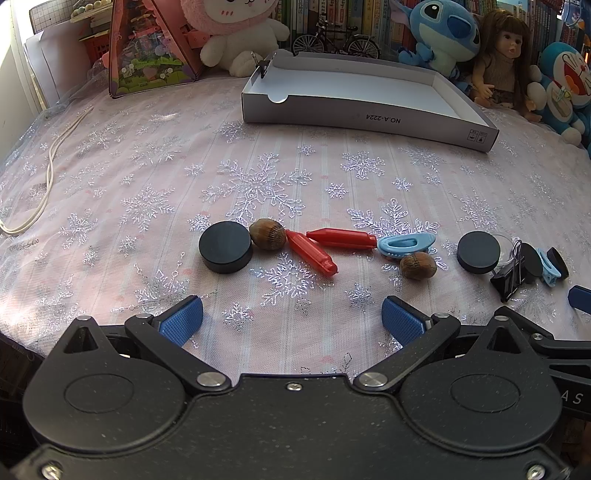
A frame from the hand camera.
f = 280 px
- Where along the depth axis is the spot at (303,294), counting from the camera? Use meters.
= 0.156
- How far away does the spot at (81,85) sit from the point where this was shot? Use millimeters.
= 419
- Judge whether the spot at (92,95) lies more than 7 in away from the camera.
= yes
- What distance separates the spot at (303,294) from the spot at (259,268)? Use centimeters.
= 3.2
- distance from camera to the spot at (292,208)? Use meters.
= 0.202
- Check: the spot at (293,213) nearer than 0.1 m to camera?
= no
